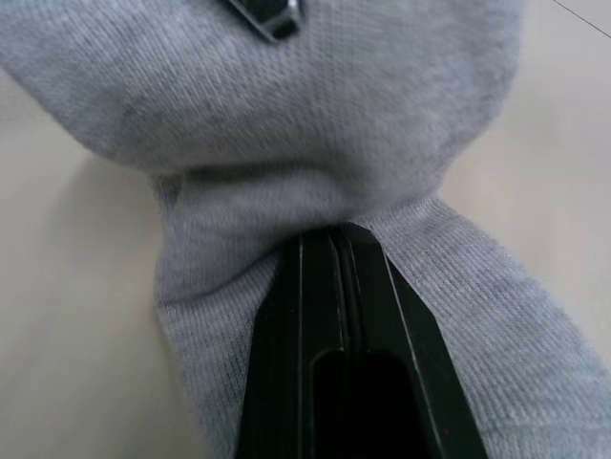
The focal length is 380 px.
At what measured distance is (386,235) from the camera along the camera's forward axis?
0.09 m

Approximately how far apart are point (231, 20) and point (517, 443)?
80 millimetres

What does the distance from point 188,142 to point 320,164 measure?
0.89 inches

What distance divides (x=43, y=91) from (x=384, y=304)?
0.219 ft

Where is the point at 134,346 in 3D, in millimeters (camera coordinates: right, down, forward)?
(-40, 28, 86)

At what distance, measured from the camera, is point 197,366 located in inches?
3.20

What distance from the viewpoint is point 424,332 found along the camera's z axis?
6.0 centimetres

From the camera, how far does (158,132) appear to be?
6.1cm

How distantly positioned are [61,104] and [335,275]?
2.13 inches

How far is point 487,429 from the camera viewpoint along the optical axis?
0.198 ft

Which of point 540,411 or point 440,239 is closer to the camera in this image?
point 540,411

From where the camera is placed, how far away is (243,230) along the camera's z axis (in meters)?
0.08

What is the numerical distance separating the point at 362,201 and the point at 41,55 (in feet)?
0.20

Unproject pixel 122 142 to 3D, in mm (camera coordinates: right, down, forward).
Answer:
(-31, -14, 63)

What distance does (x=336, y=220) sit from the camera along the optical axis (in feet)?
0.26

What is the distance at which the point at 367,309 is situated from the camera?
61mm

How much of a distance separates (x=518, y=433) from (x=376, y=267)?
0.116 feet

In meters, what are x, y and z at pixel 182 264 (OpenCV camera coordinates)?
(-0.028, 0.008, 0.084)

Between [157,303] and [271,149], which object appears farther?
[157,303]

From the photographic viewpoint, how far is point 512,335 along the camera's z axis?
74 mm
